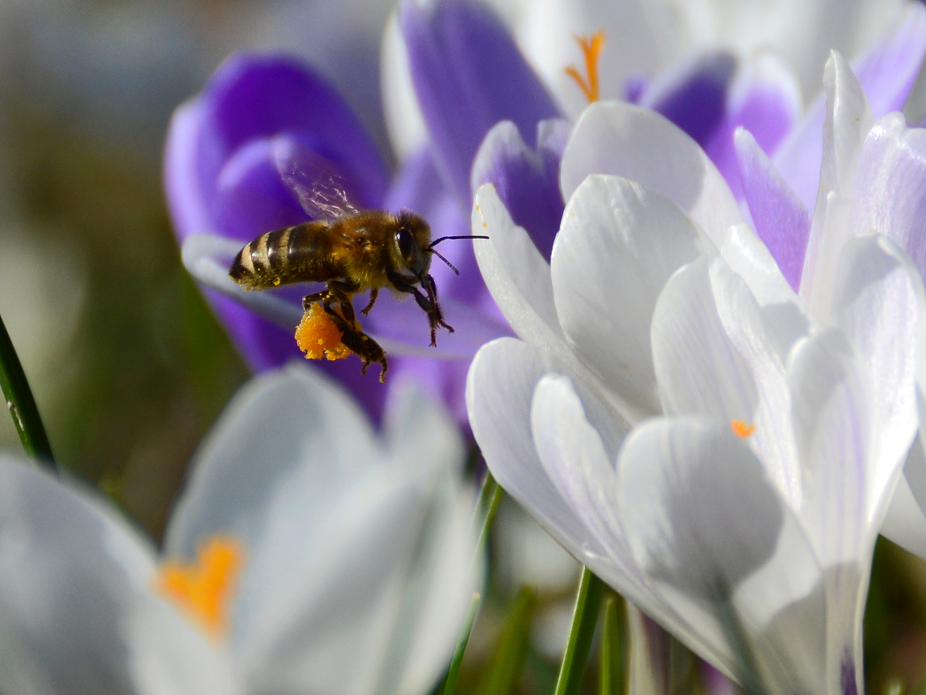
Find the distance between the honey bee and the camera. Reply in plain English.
It's roughly 10.3 centimetres from the lens.
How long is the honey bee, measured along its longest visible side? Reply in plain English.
About 1.3 centimetres, I think.
